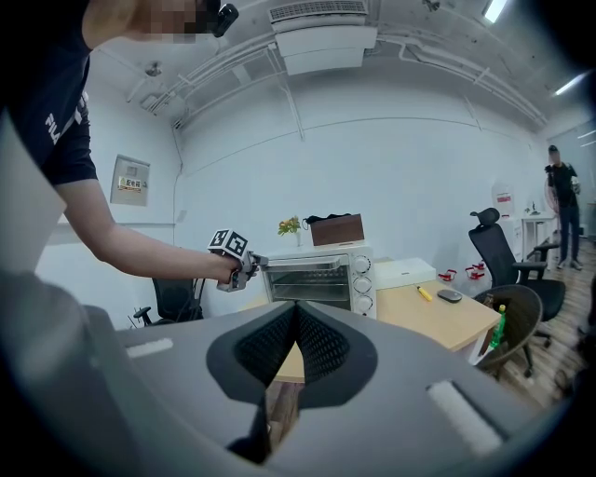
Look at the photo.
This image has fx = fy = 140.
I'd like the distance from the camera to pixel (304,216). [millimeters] 1303 millimeters
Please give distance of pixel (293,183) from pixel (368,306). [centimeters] 119.9 centimeters
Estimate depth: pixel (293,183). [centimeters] 131.5 centimeters
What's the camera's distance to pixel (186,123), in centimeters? 149.3 centimeters
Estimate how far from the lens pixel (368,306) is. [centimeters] 38.1 centimeters
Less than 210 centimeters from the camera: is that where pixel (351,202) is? yes
